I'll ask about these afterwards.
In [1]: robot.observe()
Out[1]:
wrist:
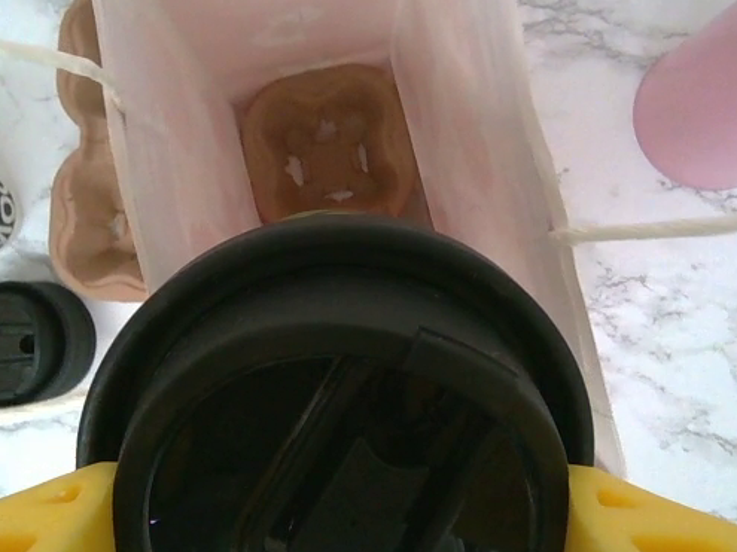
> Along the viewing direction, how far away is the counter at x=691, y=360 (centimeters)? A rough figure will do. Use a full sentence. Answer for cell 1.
The camera is separated from the counter at x=691, y=360 by 42 centimeters.
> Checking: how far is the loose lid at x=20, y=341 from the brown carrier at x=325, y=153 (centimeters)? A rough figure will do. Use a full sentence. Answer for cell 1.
Measured in 3D, the distance from the loose lid at x=20, y=341 to the brown carrier at x=325, y=153 is 24 centimeters.
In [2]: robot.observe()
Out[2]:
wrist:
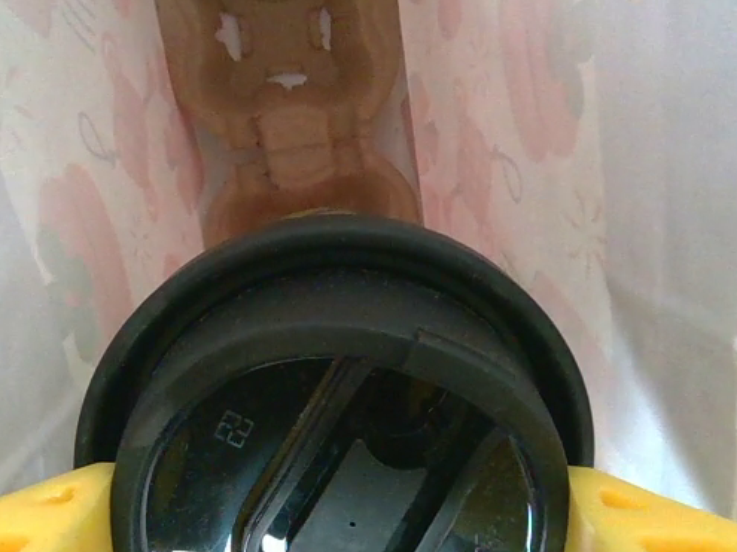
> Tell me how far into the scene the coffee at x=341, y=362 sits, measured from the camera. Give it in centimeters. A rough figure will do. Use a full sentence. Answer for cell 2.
Measured from the camera, the coffee at x=341, y=362 is 8 centimeters away.
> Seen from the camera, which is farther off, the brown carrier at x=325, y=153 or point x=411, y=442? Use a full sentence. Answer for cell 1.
Of the brown carrier at x=325, y=153 and point x=411, y=442, the one with the larger depth is the brown carrier at x=325, y=153.
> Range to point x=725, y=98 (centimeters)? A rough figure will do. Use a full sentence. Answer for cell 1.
From the look of it, point x=725, y=98 is 32 centimeters from the camera.
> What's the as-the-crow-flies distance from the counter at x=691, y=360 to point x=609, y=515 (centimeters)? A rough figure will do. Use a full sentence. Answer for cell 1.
The real-world distance between the counter at x=691, y=360 and point x=609, y=515 is approximately 39 centimeters.
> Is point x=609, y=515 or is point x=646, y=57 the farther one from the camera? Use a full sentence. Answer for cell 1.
When point x=609, y=515 and point x=646, y=57 are compared by camera distance, the farther is point x=646, y=57.
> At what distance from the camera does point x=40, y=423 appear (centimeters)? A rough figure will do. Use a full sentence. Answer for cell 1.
From where the picture was taken, point x=40, y=423 is about 42 centimeters away.
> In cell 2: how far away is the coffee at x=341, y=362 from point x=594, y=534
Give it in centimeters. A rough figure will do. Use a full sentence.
The straight-line distance between point x=594, y=534 and the coffee at x=341, y=362 is 4 centimeters.
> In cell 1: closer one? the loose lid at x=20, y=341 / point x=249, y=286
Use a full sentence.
Of point x=249, y=286 and the loose lid at x=20, y=341, the one nearer the lens is point x=249, y=286.
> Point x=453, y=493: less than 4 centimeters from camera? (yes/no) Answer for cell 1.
No
